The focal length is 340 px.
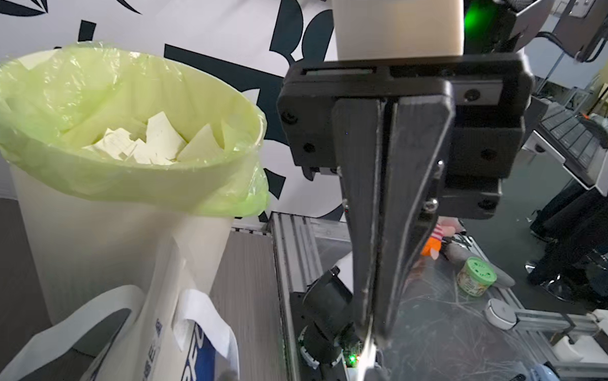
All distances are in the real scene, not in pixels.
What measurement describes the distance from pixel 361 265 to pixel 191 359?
251 millimetres

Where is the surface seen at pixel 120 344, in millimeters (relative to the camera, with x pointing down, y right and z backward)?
(101, -129, -233)

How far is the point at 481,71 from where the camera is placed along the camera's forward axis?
0.444ft

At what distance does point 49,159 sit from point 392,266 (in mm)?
277

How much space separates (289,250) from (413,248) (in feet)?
1.958

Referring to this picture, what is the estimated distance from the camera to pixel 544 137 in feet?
1.870

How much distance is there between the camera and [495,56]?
13.4cm

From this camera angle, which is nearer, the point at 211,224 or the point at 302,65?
the point at 302,65

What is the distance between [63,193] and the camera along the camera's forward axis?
28.6cm

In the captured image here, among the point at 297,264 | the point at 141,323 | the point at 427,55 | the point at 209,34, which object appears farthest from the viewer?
the point at 297,264

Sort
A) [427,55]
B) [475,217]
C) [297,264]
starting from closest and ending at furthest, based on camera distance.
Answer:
1. [427,55]
2. [475,217]
3. [297,264]

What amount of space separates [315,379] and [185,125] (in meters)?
0.404

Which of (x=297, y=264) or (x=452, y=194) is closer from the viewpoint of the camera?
(x=452, y=194)

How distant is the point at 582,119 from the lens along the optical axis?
78.7 cm

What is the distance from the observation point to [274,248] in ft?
2.327

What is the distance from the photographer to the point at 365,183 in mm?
119

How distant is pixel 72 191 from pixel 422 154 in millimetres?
282

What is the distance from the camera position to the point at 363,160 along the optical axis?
0.122 meters

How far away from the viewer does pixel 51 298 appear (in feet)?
1.311

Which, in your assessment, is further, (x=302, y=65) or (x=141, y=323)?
(x=141, y=323)

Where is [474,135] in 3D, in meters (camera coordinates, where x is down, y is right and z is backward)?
(-0.021, 0.070, -0.143)

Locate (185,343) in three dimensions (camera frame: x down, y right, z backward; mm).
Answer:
(123, -102, -288)

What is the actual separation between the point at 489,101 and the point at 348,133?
0.058 m
